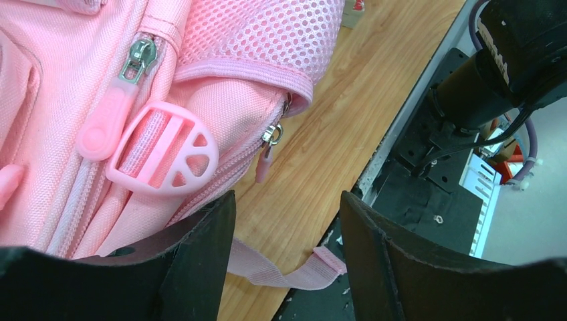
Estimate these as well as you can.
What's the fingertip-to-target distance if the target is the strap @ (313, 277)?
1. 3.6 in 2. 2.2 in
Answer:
1. 3.6 in
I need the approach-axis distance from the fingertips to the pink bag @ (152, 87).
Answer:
0.5 in
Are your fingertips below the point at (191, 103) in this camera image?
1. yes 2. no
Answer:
1. yes
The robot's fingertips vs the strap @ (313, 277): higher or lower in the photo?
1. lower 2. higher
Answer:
2. higher
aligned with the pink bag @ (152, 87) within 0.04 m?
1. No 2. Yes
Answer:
1. No
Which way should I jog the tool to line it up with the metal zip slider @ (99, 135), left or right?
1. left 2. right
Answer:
1. left
